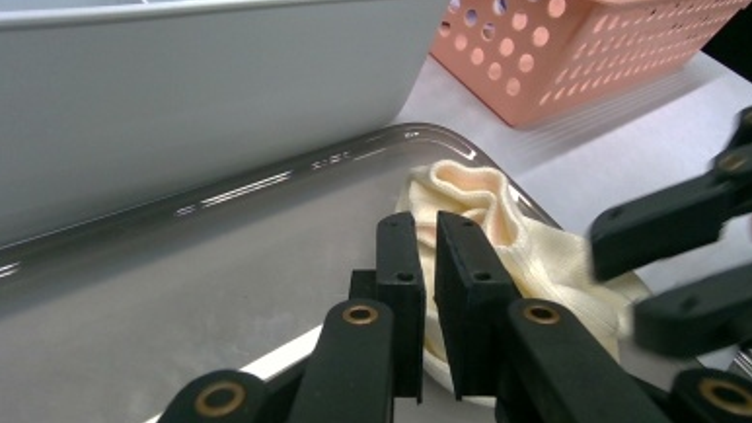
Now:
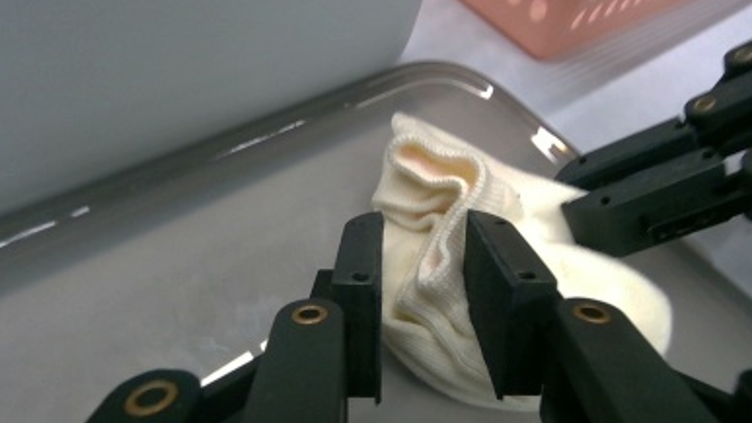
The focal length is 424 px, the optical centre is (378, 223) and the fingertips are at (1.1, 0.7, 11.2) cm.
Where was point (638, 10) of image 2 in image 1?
[595, 92]
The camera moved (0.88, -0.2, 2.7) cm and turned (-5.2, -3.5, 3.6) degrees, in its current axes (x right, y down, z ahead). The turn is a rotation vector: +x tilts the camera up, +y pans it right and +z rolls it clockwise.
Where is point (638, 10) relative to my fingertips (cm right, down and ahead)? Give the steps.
Same point in image 1: (595, 92)
Lens distortion: small
Without the rotation = (595, 92) rotated by (5.2, 3.5, -3.6) degrees = (627, 28)
Disparity in y = 28 - 10 = 18 px
Pixels from centre = 28 - 223 = -195 px
Depth = (focal length × move down - pixels from centre × move ahead) / disparity = (424 × (-0.2) - (-195) × 2.7) / 18 = (-84.8 - (-526.5)) / 18 = 441.7 / 18 = 24.5 cm
Right of the camera ≈ 15.2 cm
Down from the camera ≈ -12.5 cm
From the fingertips = (right, down, depth) - fingertips = (15.2, -12.5, 24.5) - (1.1, 0.7, 11.2) = (14.1, -13.2, 13.3) cm
Would closing now pinch that exact spot? no
